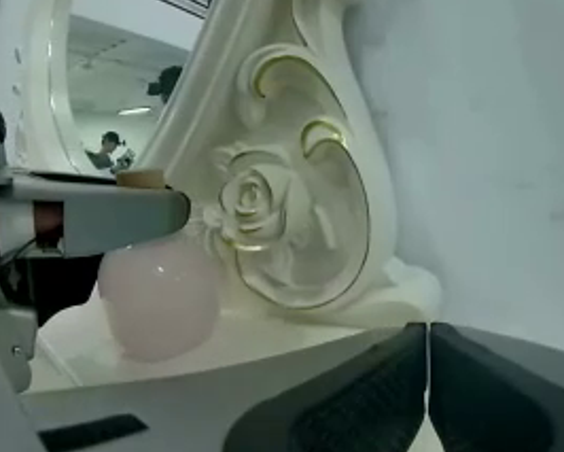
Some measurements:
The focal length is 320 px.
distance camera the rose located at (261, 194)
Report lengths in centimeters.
22.5 cm

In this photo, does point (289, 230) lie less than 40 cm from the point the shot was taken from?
yes

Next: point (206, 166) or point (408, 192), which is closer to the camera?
point (408, 192)

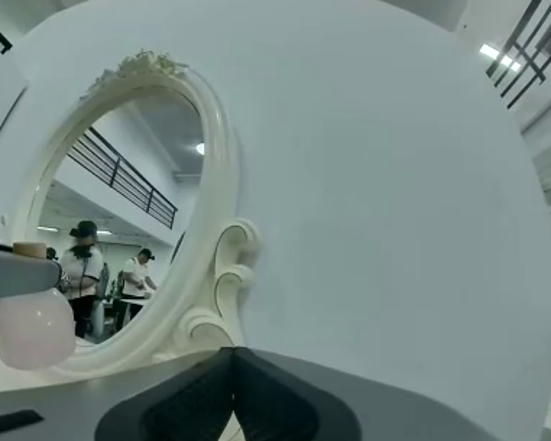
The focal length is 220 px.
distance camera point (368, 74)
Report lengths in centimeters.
42.5 cm

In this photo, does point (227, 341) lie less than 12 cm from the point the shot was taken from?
no

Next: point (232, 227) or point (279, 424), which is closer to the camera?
point (279, 424)

